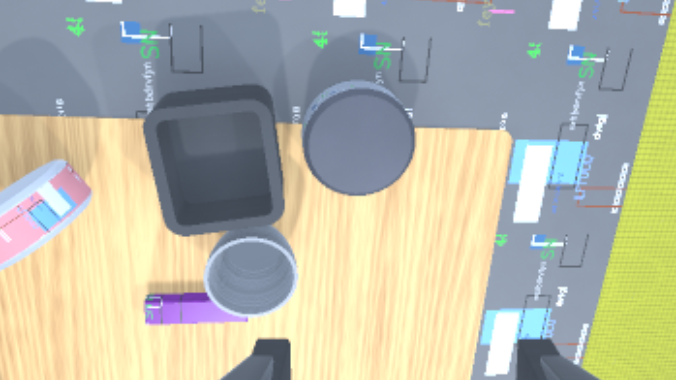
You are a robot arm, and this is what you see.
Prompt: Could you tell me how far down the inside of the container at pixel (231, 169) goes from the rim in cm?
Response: 3.8

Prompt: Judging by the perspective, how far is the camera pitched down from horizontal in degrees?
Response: 65

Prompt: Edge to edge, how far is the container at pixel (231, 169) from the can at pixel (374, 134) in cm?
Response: 1.8

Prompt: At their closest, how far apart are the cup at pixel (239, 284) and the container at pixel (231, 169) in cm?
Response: 0.5

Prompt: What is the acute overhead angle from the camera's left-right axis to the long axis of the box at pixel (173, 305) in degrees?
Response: 3

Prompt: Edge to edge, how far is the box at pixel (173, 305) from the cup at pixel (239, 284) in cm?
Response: 1.6

